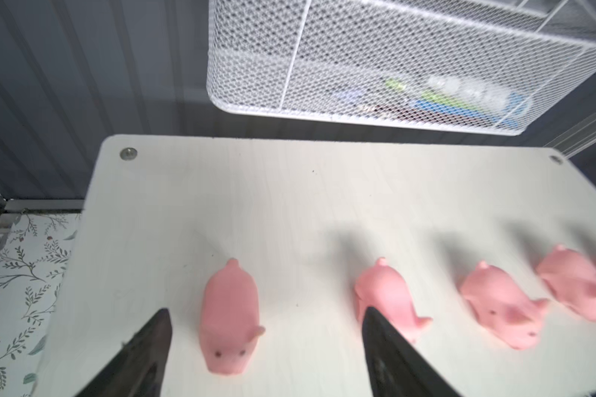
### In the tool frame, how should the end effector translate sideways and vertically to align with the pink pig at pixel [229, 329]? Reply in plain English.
The in-plane displacement from the gripper axis to the pink pig at pixel [229, 329] amounts to 1.6 centimeters to the left and 2.6 centimeters down.

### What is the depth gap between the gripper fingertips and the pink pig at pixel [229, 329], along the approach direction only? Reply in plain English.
Along the tool axis, the pink pig at pixel [229, 329] sits beyond the tool tip by 1.6 centimeters.

